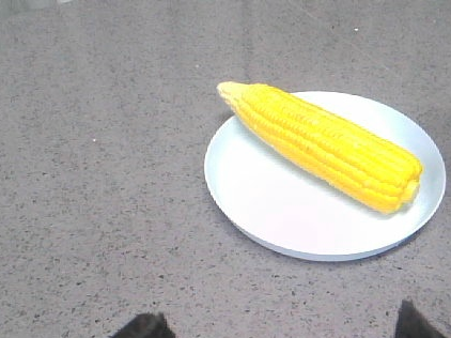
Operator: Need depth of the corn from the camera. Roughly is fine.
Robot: 36 centimeters.
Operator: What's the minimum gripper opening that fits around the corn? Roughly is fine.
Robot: 5 centimeters.
